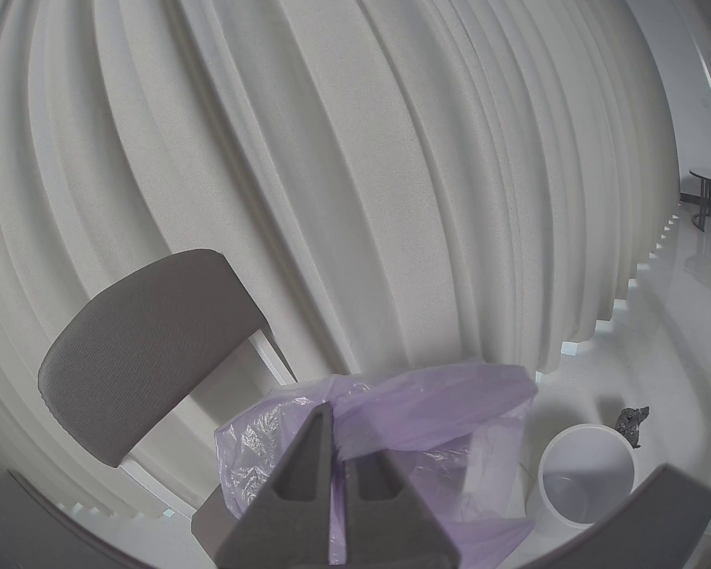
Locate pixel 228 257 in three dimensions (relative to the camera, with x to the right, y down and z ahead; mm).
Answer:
(-237, -51, 407)

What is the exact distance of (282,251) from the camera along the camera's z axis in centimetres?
44.6

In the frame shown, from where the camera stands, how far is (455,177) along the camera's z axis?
0.466m

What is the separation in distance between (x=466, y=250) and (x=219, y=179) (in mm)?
540

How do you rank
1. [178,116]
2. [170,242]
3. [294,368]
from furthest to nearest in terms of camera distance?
[294,368] → [170,242] → [178,116]

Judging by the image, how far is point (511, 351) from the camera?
0.584 m

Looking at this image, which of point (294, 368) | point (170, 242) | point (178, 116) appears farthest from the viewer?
point (294, 368)

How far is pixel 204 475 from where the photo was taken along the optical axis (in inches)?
19.85

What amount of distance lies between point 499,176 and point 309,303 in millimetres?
465

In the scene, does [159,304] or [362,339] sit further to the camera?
[362,339]

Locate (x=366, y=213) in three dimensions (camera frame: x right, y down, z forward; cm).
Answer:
(2.3, -14.2, 47.0)

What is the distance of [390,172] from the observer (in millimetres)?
412

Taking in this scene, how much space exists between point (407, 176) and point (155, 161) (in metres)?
0.474

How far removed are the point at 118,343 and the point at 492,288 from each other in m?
0.726

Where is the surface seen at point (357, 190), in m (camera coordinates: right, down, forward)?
(0.006, -0.184, 0.453)

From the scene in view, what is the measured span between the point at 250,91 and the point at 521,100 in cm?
59.6

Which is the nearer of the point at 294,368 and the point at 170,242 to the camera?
the point at 170,242

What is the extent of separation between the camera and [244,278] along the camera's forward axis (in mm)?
424

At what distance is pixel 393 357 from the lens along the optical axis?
21.78 inches

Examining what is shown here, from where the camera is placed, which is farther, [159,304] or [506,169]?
[506,169]

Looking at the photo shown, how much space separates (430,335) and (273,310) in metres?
0.364

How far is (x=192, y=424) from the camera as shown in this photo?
1.587ft

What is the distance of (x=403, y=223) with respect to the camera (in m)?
0.452
